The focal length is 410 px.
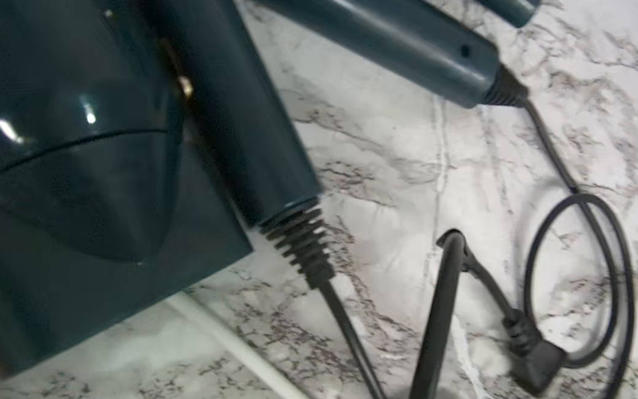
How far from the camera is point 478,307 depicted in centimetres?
19.0

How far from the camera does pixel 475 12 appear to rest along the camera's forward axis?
0.23 m

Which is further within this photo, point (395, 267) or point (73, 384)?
point (395, 267)

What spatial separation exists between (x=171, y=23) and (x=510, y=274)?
180 mm

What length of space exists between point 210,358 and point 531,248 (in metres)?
0.16

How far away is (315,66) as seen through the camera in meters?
0.19

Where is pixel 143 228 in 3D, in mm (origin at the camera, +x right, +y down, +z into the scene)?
(-46, 8, 122)

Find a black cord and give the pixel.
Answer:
(436, 319)

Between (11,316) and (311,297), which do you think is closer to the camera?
(11,316)

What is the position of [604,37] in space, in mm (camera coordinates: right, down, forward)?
(196, -105, 260)

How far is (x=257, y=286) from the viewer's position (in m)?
0.16

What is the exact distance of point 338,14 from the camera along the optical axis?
0.584 feet

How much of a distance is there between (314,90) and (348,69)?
2.0 cm

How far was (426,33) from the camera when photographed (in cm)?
18.0

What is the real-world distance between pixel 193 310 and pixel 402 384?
0.09m

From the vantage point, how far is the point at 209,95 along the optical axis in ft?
0.50

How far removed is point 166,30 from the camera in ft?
0.52

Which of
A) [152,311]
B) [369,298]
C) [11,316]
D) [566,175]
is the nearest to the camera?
[11,316]
